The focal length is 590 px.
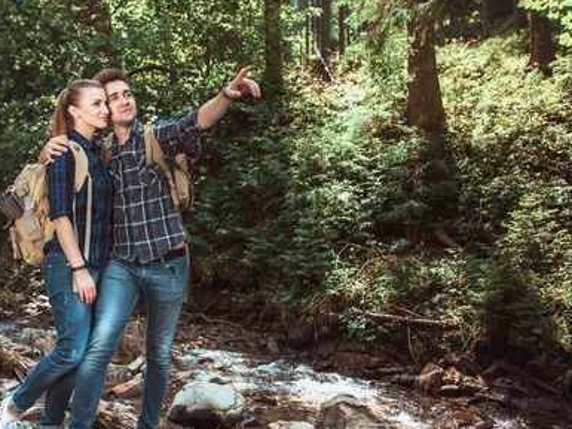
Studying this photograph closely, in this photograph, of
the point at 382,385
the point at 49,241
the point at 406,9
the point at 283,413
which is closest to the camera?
the point at 49,241

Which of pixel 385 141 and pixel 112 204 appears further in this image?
pixel 385 141

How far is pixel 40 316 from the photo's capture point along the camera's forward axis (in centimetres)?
1056

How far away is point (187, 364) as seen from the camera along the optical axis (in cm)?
781

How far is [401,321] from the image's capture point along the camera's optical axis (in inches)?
321

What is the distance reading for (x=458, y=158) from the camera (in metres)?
10.9

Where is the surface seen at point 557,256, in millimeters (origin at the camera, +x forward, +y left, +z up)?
(7995, -3475, -543)

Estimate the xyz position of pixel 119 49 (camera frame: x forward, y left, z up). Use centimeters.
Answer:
(1310, 376, 372)

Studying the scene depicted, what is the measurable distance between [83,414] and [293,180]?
762cm

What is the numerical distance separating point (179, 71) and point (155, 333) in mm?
11569

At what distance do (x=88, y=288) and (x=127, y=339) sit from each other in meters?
4.83

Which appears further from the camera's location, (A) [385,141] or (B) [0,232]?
(B) [0,232]

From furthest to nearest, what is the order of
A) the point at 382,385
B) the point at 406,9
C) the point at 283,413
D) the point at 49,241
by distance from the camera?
the point at 406,9, the point at 382,385, the point at 283,413, the point at 49,241

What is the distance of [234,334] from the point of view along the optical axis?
979cm

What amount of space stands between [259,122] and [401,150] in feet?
13.4

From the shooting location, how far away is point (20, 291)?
1194cm

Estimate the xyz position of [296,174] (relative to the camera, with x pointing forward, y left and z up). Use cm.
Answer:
(1079, -17, 72)

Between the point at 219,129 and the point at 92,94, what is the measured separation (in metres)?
10.5

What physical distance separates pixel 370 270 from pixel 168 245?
607 centimetres

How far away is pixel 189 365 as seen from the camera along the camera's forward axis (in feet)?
25.4

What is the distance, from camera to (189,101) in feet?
44.3

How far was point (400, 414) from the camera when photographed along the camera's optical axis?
6.44 m
